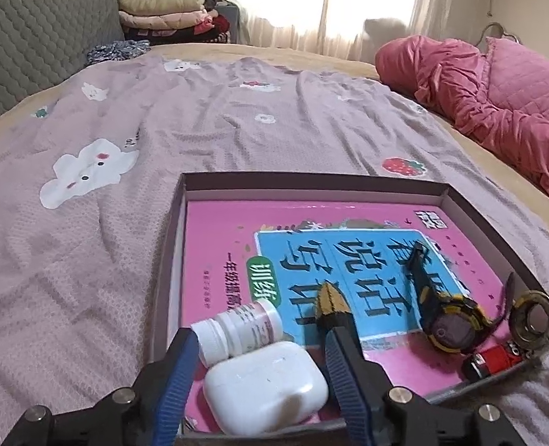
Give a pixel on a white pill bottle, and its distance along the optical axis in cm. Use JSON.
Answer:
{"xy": [238, 328], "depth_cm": 15.5}

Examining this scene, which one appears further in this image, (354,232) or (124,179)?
(124,179)

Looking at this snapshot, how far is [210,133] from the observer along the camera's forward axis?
438mm

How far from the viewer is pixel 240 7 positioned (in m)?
2.247

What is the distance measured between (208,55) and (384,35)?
221.7 centimetres

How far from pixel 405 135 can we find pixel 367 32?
8.450ft

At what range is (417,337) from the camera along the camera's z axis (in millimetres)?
188

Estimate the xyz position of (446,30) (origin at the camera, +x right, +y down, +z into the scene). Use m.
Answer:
(1.725, -1.984, 2.374)

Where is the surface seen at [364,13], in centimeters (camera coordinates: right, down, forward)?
(83.0, -196.2, 234.0)

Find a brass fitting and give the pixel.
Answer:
[532,321]

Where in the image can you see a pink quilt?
[522,122]

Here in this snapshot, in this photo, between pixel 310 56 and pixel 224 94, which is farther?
pixel 310 56

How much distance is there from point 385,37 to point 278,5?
1041 mm

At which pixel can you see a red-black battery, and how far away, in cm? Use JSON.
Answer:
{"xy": [497, 362], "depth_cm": 16.0}

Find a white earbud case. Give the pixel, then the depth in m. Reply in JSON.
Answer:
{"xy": [266, 387], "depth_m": 0.133}

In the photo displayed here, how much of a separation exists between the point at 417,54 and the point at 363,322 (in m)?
1.041

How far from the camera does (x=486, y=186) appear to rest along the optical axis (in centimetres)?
43.4

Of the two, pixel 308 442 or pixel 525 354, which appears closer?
pixel 308 442

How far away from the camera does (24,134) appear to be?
0.370m

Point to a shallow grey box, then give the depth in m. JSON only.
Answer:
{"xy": [171, 249], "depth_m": 0.207}

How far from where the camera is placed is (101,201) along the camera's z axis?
0.898 feet

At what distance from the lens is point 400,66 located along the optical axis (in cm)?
93.9

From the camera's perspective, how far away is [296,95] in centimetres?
63.8
